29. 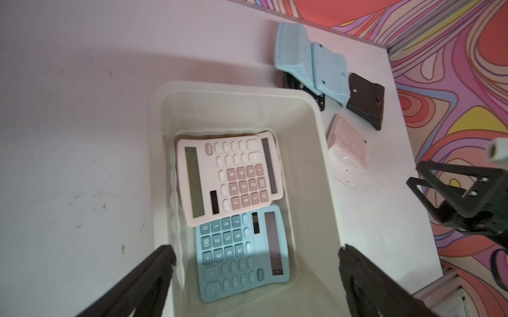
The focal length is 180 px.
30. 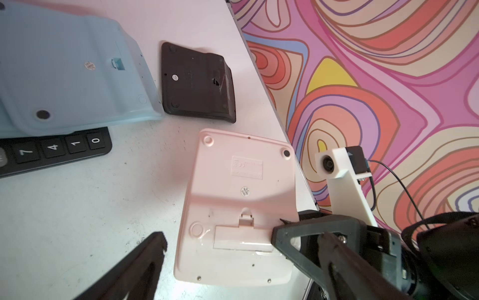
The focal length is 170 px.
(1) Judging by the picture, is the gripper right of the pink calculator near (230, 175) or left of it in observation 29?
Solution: right
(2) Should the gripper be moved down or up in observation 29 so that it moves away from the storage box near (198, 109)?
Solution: down
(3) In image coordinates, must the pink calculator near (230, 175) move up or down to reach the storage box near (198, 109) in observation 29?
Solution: up
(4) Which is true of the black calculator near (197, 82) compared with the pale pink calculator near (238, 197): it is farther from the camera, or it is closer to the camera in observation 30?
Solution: farther
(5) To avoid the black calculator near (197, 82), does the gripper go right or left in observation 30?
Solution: right
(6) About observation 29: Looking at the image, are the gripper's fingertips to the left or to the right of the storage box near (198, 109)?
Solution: right
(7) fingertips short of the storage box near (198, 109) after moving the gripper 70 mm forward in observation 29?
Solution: yep
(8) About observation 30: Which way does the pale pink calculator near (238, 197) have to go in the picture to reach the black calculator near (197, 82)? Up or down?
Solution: up
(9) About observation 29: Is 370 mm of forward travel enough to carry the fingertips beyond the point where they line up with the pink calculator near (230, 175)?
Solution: yep
